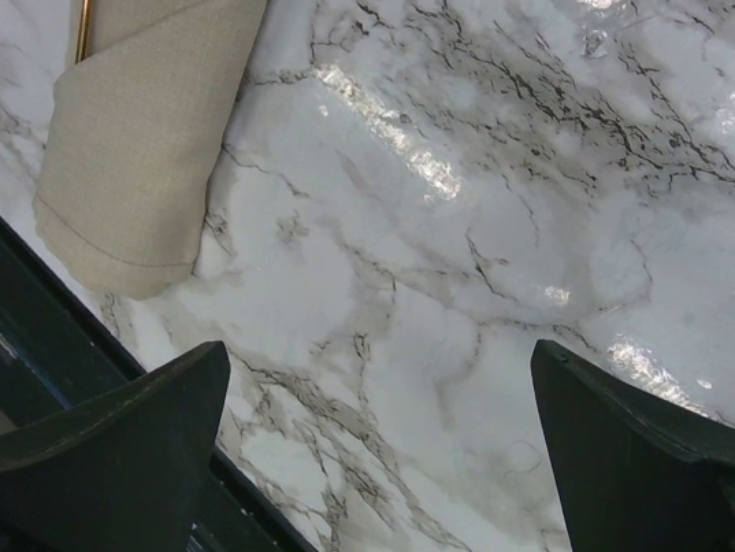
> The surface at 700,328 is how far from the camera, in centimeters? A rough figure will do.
18
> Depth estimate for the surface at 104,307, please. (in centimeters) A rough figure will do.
32
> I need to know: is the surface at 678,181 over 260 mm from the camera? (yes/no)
No.
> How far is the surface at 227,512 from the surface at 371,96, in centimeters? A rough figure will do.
26
